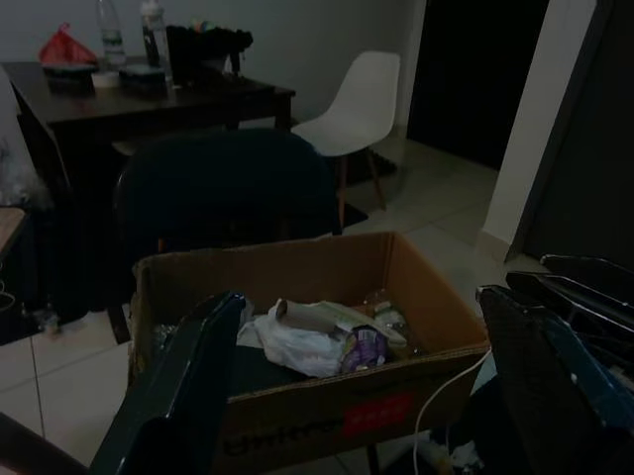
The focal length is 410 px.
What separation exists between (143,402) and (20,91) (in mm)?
1463

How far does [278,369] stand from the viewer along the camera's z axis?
0.624 meters

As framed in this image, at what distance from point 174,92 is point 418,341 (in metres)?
0.987

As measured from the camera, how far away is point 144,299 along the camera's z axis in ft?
2.031

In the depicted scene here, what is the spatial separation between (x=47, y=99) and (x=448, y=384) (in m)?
1.185

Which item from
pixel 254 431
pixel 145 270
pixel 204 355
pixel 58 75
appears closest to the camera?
pixel 204 355

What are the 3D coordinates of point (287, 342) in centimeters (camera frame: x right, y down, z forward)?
(-5.6, 16.1, 62.9)

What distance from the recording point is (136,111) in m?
1.000

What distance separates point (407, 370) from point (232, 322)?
1.460 feet

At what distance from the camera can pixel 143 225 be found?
0.726 metres

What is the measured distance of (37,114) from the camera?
3.213 feet

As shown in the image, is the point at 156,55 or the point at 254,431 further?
the point at 156,55

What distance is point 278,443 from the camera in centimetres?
52.4

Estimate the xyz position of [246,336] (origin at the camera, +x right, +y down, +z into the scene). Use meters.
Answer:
(-0.133, 0.168, 0.696)

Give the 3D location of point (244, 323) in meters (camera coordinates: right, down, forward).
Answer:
(-0.142, 0.151, 0.727)

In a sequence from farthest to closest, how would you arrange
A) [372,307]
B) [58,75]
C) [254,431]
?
[58,75] → [372,307] → [254,431]

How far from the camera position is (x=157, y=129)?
3.441 ft

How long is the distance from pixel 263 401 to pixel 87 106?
0.930 meters

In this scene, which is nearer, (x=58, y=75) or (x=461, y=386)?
(x=461, y=386)

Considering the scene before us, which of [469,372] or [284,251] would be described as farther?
[284,251]

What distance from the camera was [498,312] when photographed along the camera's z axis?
101mm

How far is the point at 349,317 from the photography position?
727 millimetres

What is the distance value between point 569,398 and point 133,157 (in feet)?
2.548
